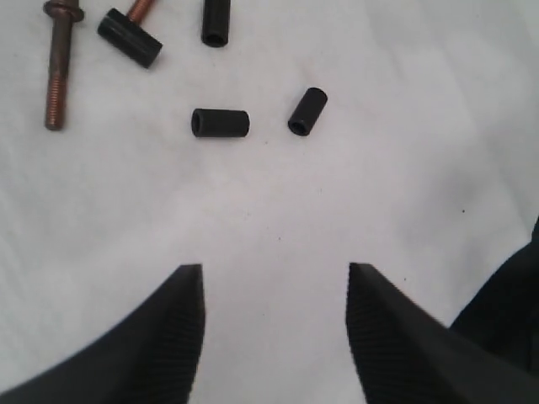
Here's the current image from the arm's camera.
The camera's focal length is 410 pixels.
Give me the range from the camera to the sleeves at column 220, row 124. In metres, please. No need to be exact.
Depth: 0.26 m.
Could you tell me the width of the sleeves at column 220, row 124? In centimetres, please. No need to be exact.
About 2 cm, judging by the image.
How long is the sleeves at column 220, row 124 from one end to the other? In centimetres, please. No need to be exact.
It comes to about 4 cm.
